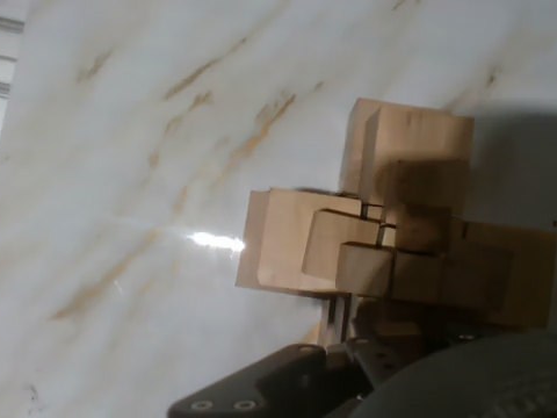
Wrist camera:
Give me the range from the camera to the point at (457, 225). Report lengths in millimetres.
251
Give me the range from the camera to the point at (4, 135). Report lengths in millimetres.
381
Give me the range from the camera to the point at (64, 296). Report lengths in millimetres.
377
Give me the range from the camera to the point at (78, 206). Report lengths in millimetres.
378
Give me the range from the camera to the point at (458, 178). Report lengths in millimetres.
256
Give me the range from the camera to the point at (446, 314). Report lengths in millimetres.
231
